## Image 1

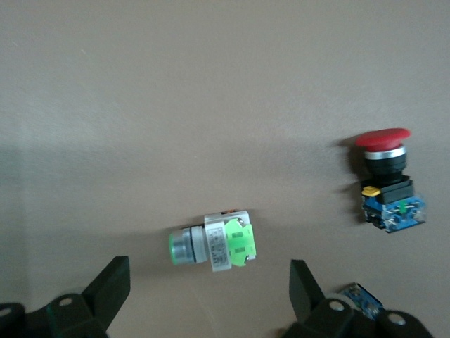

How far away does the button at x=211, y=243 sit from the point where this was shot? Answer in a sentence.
From the lens, the button at x=211, y=243 is about 7.8 in away.
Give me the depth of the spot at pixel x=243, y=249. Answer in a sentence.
From the lens, the spot at pixel x=243, y=249 is about 7.8 in away.
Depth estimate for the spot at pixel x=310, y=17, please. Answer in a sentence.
Relative to the camera, the spot at pixel x=310, y=17 sits at a depth of 8.5 in.
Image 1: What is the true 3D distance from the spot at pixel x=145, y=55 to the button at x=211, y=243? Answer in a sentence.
The distance from the spot at pixel x=145, y=55 to the button at x=211, y=243 is 5.9 in.
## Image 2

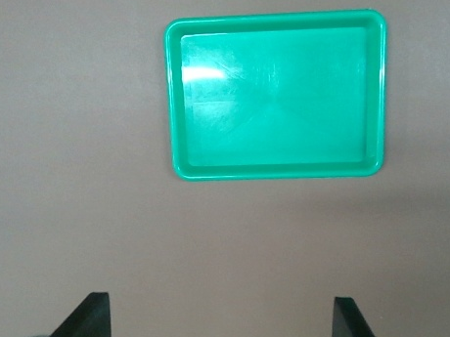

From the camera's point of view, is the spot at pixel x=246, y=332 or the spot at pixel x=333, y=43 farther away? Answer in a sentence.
Comparing the spot at pixel x=246, y=332 and the spot at pixel x=333, y=43, the more distant object is the spot at pixel x=246, y=332.
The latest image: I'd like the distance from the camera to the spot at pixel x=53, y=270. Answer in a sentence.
Looking through the camera, the spot at pixel x=53, y=270 is about 27.6 in away.
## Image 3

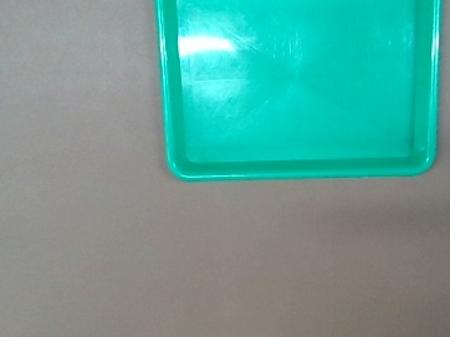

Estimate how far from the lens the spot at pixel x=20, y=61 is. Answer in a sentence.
From the viewpoint of this photo, the spot at pixel x=20, y=61 is 25.4 in away.
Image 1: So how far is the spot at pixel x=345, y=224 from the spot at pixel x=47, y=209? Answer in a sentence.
As the crow flies, the spot at pixel x=345, y=224 to the spot at pixel x=47, y=209 is 9.7 in.
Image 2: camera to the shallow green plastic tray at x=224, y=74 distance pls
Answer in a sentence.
The camera is separated from the shallow green plastic tray at x=224, y=74 by 24.1 in.
